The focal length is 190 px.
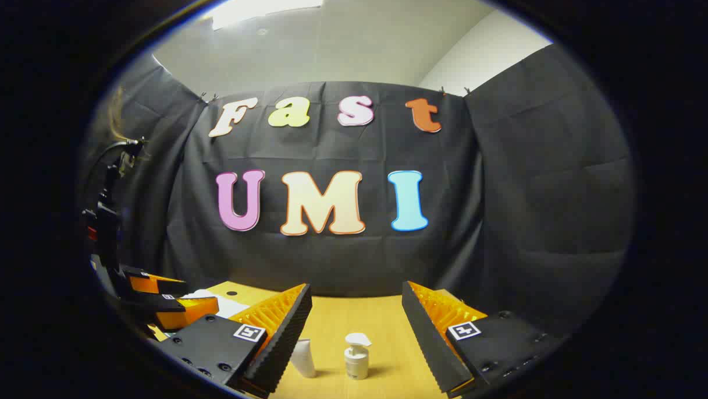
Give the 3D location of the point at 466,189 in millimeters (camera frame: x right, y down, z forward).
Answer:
(587, -66, 850)

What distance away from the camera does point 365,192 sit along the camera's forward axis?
2.696 ft

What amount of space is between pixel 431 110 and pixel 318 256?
1.097m

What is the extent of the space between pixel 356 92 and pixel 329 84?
0.643ft

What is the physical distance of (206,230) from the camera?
738mm

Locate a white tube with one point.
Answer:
(303, 357)

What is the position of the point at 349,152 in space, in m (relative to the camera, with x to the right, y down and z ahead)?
(-0.020, -0.254, 0.862)

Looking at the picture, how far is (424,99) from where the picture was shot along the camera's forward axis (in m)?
0.964

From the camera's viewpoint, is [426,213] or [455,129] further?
[455,129]

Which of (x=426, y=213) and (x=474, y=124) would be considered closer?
(x=426, y=213)

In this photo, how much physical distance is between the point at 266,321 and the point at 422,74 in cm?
284.4

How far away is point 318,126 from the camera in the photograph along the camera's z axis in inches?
34.69

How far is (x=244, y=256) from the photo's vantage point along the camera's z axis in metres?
0.737

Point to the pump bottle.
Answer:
[356, 356]

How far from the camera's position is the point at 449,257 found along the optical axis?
30.86 inches

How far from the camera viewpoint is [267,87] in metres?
0.919

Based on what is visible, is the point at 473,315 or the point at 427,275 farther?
the point at 427,275

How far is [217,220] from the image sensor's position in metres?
0.751

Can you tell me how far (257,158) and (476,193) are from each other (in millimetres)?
1152
